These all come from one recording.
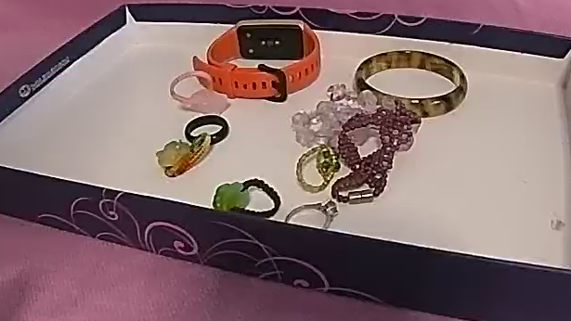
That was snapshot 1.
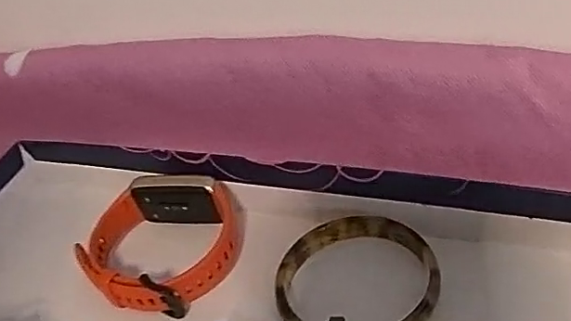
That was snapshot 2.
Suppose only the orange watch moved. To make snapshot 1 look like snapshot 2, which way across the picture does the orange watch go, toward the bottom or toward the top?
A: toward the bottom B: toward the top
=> A
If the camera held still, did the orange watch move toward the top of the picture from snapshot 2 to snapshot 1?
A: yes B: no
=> A
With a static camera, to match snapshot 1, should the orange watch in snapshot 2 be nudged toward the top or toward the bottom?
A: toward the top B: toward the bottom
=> A
